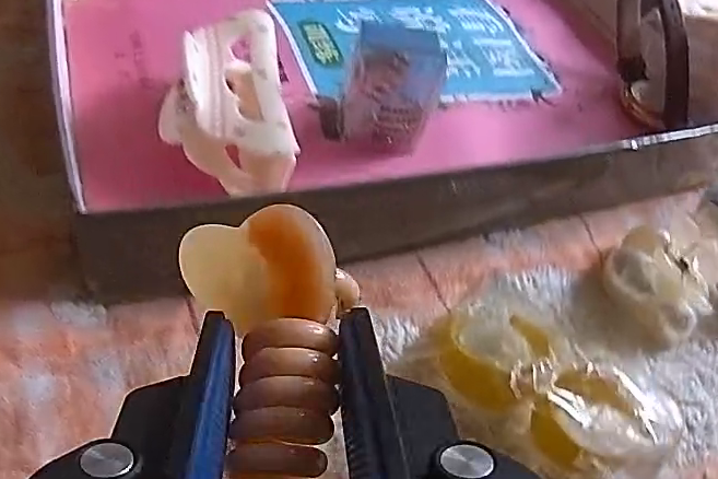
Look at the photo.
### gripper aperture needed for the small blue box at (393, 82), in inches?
1.4 in

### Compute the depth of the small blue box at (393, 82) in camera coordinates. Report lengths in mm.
228 mm

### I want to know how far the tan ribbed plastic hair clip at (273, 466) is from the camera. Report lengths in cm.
10.3 cm

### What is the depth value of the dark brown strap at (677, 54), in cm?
26.7 cm

